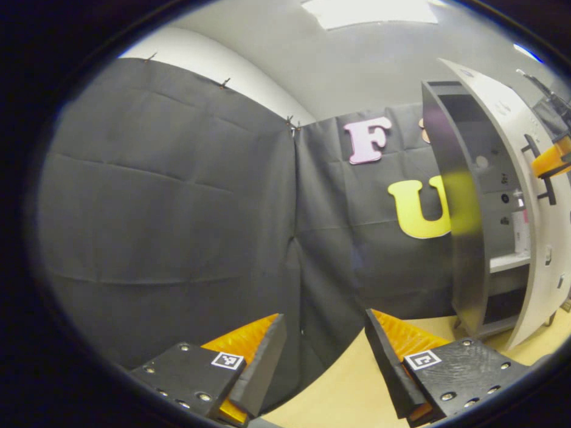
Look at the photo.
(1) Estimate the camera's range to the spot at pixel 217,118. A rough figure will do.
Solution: 0.83 m
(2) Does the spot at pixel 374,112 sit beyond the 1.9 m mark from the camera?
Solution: no
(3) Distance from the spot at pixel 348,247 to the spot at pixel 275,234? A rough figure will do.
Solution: 0.38 m
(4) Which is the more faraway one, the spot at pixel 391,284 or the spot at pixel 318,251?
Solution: the spot at pixel 318,251
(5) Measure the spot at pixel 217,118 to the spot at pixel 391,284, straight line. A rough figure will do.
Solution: 1.26 m
